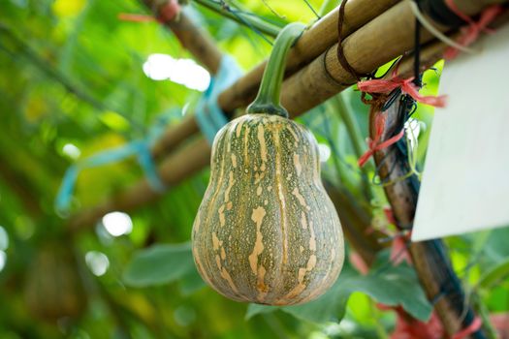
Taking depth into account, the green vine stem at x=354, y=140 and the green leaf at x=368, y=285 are fifteen centimetres apart.
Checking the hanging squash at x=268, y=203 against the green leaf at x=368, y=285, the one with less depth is the hanging squash.
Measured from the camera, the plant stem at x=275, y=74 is seventy-eight centimetres away.
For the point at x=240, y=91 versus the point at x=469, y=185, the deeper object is the point at x=240, y=91.
